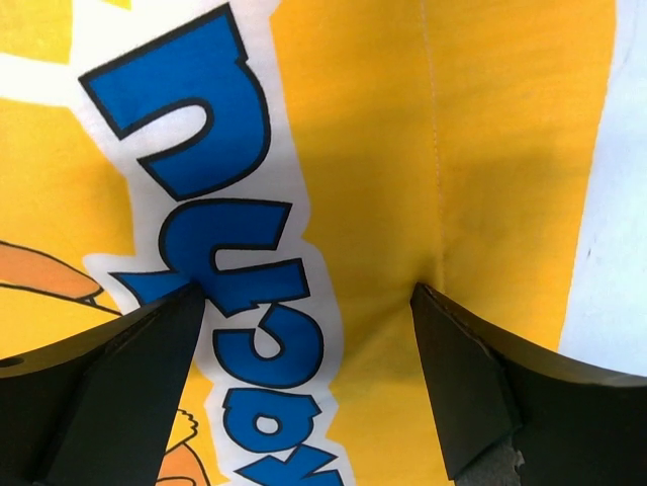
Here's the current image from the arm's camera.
Relative to the camera, the point at (290,368) sits at a depth of 16.1cm.
Relative to the camera, the point at (402,177) sits at a depth of 11.9cm.
Relative to the camera, the point at (450,140) sits at a depth of 11.3cm.
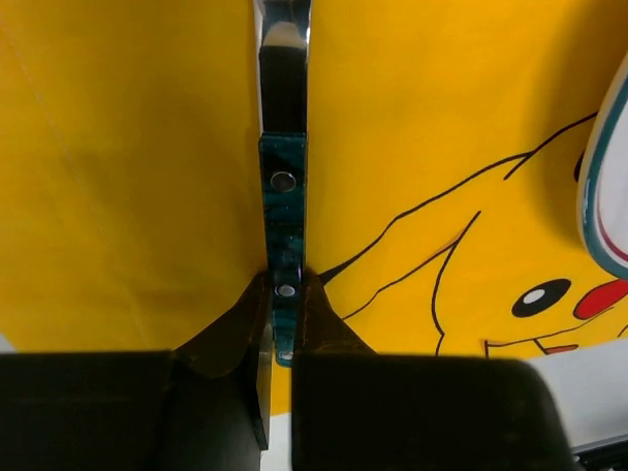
Relative to the camera, the point at (228,14) sits at a depth of 8.5cm.
Relative to the camera, the point at (217,340) sits at a depth of 8.5cm.
Relative to the camera, the point at (23,115) sits at a depth of 8.9cm.
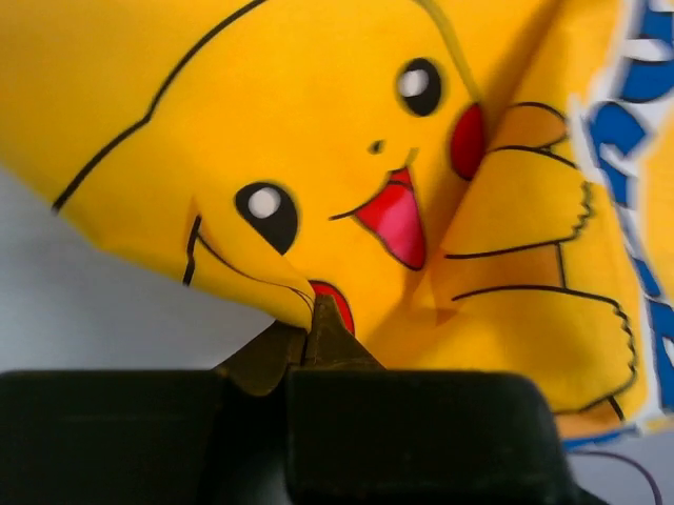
Relative to the camera, the point at (315,96) sits at a depth of 14.0cm.
Relative to the camera, the point at (108,91) sits at a depth of 11.3cm.
Relative to the camera, the point at (458,210) sits at a depth of 16.3cm.
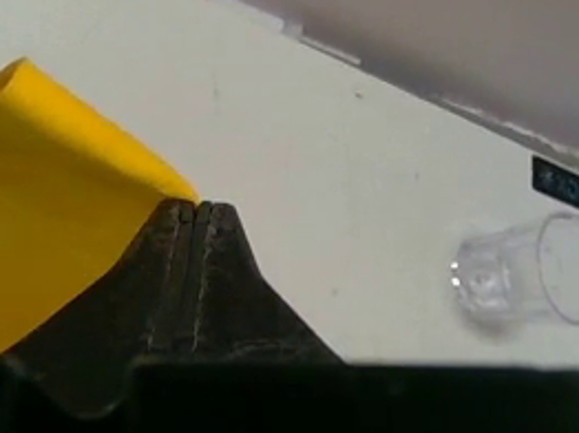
Relative to the camera, the point at (67,82) sits at a depth of 53.1cm.
Relative to the camera, the point at (385,67) sits at a depth of 71.9cm.
Relative to the camera, the point at (180,252) sits at a depth of 11.5cm.
